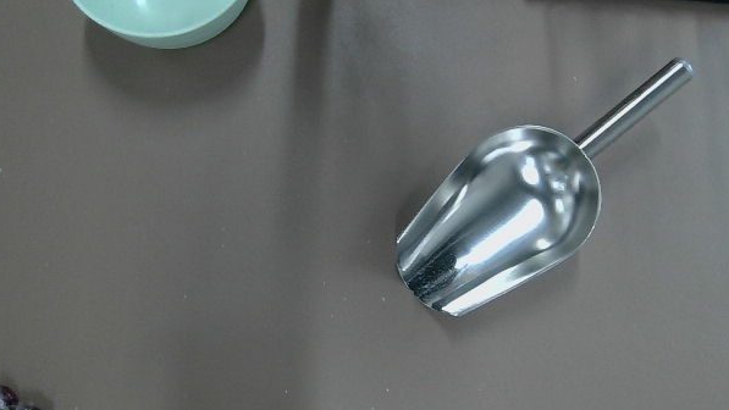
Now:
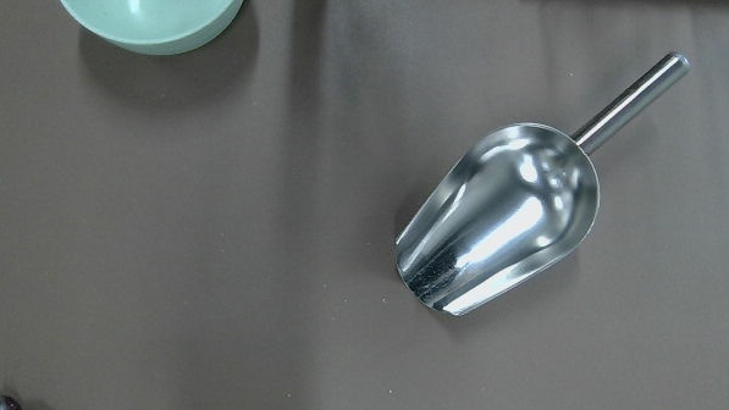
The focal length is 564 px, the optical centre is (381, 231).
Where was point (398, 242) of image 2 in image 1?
[399, 241]
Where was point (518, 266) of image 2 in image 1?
[517, 268]
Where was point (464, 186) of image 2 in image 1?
[466, 187]
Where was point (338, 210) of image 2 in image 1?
[340, 208]
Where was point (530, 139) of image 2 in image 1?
[533, 142]
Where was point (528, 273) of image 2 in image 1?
[527, 275]
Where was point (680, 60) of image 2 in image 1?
[684, 66]
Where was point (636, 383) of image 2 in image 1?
[633, 388]
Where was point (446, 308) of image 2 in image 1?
[445, 308]
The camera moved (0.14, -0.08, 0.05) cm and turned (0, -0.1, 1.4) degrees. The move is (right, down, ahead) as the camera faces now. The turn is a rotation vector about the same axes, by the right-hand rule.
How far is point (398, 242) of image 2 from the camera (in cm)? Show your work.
In image 1: (399, 241)
Lens distortion: small
With the camera's turn undone = (399, 241) rotated by (0, 0.1, -1.4) degrees = (400, 241)
Disparity in x = 400 - 398 = 2 px, too small to triangulate
Estimated depth ~ 39.6 cm
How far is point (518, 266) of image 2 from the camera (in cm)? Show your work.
In image 1: (517, 268)
Lens distortion: small
With the camera's turn undone = (517, 268) rotated by (0, 0.1, -1.4) degrees = (519, 265)
Disparity in x = 519 - 518 = 1 px, too small to triangulate
Estimated depth ~ 38.9 cm
